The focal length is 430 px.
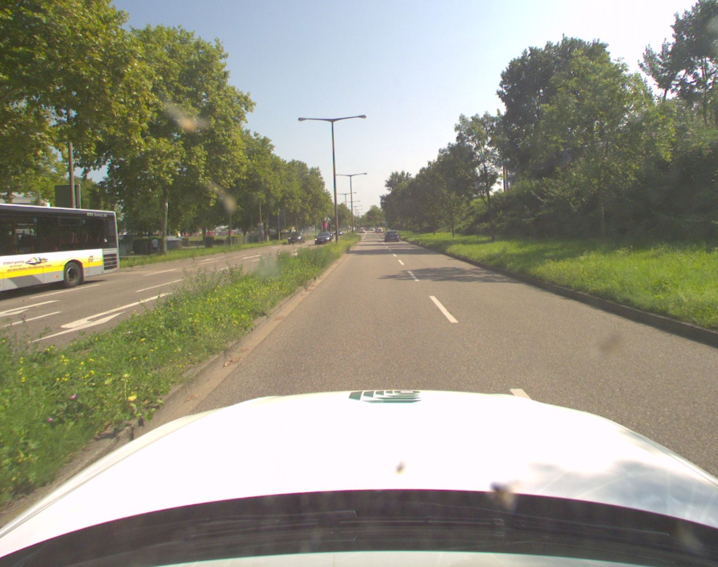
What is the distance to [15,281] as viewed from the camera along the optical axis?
1284 cm

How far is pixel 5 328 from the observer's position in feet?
27.4

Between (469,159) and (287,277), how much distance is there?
2138 cm

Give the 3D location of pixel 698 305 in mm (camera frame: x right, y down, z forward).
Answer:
(5024, 315, 6276)

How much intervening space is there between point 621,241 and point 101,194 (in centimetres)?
3007

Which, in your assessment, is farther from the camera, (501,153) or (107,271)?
(501,153)

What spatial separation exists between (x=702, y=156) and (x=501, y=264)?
9184mm

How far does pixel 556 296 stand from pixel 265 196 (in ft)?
141

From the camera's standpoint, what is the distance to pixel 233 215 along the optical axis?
4756 centimetres

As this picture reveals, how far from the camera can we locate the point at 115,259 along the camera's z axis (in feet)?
57.5

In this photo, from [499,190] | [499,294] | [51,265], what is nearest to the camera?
[499,294]

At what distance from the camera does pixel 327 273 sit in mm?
16007

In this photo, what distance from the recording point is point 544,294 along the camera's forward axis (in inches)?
393

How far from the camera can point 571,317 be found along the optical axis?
24.5ft

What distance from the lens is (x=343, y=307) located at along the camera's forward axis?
890cm

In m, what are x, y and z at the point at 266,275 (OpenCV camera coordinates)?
(-2.54, -0.25, 12.27)

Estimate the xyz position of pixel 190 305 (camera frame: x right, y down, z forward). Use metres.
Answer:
(-2.54, 0.30, 6.82)

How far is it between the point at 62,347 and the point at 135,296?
7538mm

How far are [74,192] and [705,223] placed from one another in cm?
2581

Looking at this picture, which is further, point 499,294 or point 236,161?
point 236,161

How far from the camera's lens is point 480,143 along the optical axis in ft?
91.3

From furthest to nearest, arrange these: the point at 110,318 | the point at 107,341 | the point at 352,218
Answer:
1. the point at 352,218
2. the point at 110,318
3. the point at 107,341

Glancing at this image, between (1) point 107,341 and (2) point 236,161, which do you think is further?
(2) point 236,161
